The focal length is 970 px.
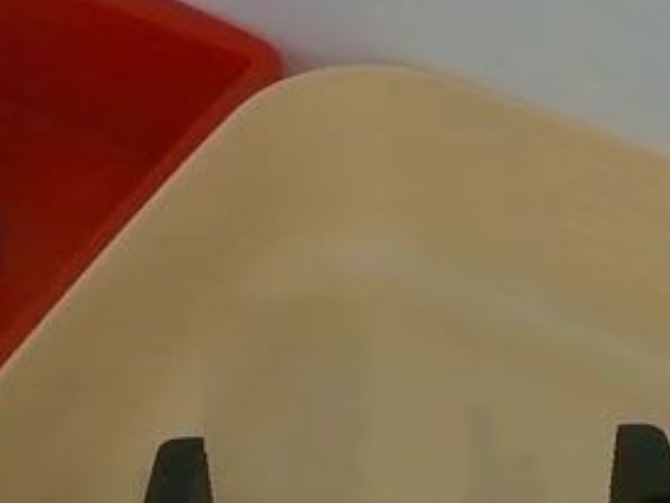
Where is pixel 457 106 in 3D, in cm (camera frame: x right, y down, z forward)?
(3.8, -4.4, 29.4)

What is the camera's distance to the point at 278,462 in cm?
29.0

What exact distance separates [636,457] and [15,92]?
278 millimetres

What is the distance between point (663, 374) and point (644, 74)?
103 millimetres

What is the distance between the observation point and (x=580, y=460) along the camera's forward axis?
29.9 centimetres

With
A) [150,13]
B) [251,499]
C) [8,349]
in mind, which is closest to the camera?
[8,349]

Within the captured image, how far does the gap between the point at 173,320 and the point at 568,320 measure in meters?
0.13

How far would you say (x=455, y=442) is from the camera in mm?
299

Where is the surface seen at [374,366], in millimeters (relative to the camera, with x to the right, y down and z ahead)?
(13, 37, 313)

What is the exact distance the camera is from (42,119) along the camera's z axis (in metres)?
0.36

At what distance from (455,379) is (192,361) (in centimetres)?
8.4

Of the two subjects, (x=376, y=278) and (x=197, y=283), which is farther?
(x=376, y=278)

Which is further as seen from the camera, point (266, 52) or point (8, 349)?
point (266, 52)

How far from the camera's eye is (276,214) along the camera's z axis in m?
0.31

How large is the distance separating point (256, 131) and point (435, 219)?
2.96 inches

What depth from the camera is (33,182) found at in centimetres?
34.3

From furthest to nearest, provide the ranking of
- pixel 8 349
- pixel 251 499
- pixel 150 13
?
pixel 150 13
pixel 251 499
pixel 8 349

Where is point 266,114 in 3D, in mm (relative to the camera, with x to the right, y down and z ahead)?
(-20, -40, 283)

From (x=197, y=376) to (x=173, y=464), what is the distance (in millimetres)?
137

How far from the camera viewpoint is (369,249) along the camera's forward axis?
0.34 meters

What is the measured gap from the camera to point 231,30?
12.43 inches

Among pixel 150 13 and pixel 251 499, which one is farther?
pixel 150 13

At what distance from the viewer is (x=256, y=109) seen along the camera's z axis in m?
0.28
